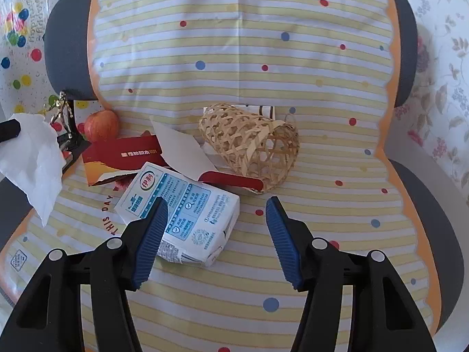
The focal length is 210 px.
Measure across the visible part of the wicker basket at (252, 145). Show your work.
Actual size ≈ 13.9 cm
Edge pixels: (201, 132), (295, 163)
Apparent size = √((295 - 201)² + (163 - 132)²) = 99 px
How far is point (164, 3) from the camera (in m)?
0.266
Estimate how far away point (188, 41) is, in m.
0.285
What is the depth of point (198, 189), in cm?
19.5
